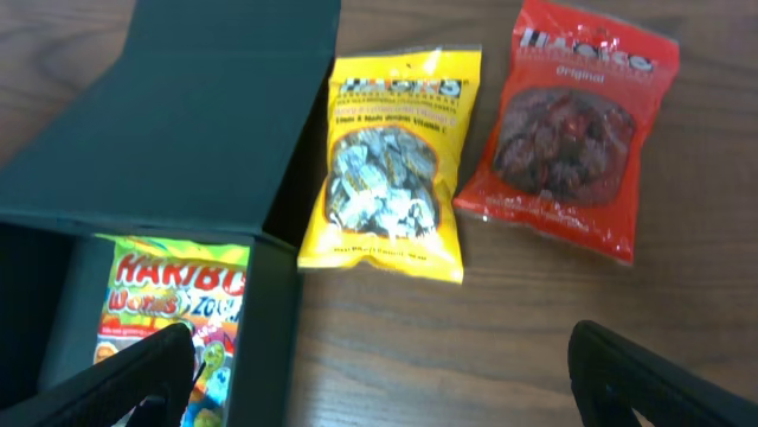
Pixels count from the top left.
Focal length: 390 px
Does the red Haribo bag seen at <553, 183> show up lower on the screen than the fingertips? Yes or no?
No
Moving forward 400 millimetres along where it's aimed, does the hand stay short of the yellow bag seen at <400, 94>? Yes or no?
No
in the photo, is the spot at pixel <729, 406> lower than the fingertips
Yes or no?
Yes
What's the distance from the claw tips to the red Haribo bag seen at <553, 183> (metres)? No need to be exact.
0.19 metres
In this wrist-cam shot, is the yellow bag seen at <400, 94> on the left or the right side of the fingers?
Right
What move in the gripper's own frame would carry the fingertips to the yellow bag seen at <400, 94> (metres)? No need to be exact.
Right: 0.02 metres, up: 0.03 metres, forward: 0.21 metres
